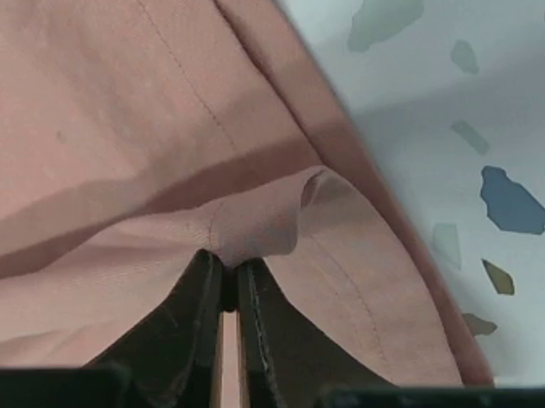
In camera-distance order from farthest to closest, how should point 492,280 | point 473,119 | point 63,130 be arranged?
1. point 63,130
2. point 492,280
3. point 473,119

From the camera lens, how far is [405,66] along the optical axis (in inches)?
5.88

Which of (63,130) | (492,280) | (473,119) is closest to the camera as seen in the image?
(473,119)

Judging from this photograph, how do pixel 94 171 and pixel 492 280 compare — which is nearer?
pixel 492 280

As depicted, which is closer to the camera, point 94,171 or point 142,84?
point 142,84

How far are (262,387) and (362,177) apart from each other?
4.02 inches

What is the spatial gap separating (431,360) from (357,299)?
27 mm

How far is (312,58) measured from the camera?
15.6 cm

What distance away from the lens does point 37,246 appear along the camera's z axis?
228 mm

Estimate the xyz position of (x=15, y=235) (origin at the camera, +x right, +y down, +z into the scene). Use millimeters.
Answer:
(-95, 12, 229)

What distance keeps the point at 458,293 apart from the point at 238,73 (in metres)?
0.09

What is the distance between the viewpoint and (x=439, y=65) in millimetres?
147

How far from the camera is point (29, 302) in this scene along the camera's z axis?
0.723 ft

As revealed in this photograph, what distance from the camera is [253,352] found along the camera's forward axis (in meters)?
0.09

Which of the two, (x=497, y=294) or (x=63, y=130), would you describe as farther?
(x=63, y=130)

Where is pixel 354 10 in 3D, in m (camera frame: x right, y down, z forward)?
(0.019, -0.045, 0.146)

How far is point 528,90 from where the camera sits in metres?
0.14

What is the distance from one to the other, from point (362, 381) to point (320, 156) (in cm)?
9.8

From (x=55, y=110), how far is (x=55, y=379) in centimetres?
17.2

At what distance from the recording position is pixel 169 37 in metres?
0.17

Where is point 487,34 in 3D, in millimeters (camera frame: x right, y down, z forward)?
(47, -37, 140)

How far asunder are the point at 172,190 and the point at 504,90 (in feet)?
0.32

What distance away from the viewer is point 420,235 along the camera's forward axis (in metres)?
0.17
